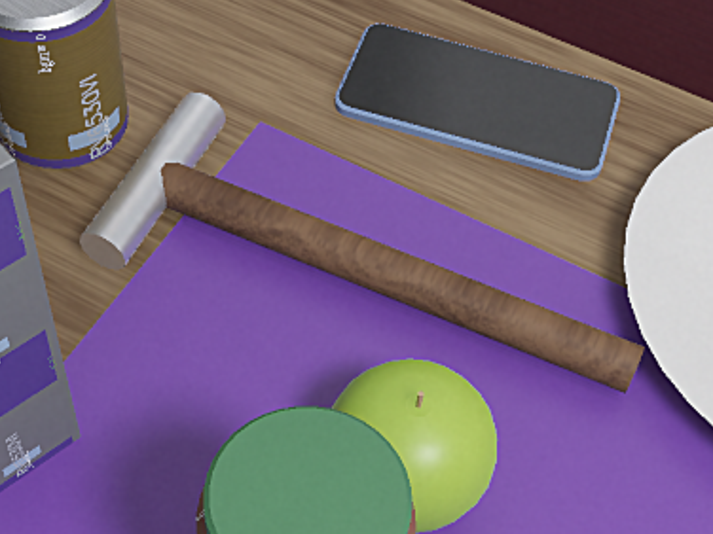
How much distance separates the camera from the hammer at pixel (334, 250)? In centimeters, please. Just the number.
64.5
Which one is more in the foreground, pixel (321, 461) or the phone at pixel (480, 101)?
pixel (321, 461)
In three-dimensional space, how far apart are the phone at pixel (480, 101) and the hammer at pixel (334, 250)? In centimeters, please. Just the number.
14.9
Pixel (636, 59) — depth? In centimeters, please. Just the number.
115.5
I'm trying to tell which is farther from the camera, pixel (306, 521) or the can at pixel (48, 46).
can at pixel (48, 46)
